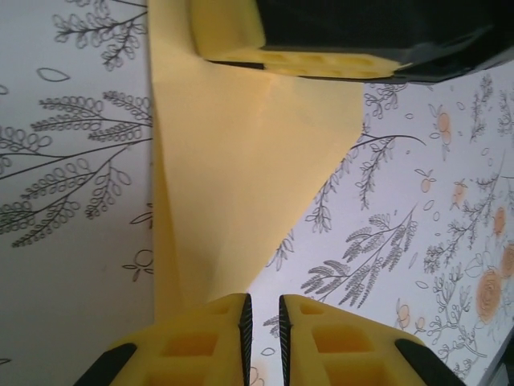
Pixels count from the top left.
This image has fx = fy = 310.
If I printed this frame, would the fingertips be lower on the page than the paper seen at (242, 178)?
Yes.
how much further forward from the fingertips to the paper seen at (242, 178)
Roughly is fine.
4 cm.
